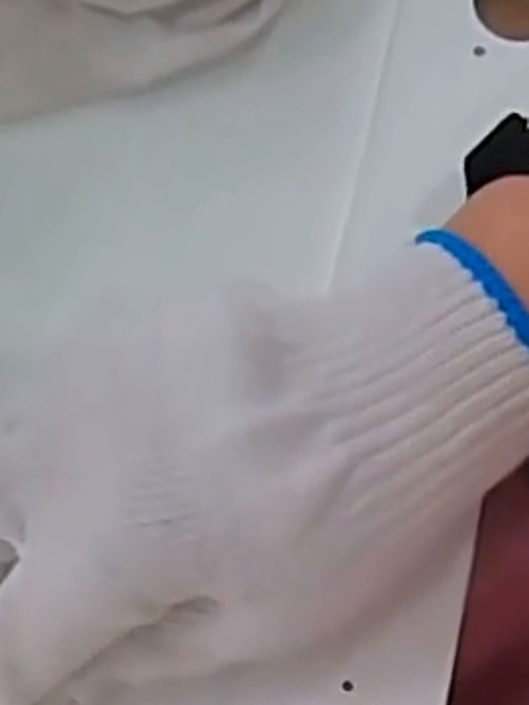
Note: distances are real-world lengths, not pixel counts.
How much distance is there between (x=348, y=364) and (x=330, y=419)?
14mm

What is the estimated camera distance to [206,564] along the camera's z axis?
240 mm

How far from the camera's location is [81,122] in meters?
0.336

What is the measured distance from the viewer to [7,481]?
252 mm

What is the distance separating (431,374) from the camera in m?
0.250

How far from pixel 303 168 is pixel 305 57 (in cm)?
3.4

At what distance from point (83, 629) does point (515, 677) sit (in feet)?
0.785

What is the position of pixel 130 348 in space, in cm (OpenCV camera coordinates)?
(-3.0, -0.1, 26.6)

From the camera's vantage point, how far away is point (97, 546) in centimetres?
23.7

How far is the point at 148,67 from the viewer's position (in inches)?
13.31

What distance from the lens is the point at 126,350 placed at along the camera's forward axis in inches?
10.49

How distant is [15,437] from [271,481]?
0.199ft

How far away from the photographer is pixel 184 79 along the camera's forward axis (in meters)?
0.343

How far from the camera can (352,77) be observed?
14.36 inches

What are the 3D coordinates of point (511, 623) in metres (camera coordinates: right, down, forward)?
(0.091, 0.100, 0.445)

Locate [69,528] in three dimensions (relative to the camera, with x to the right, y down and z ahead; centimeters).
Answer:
(-3.9, 3.5, 23.9)
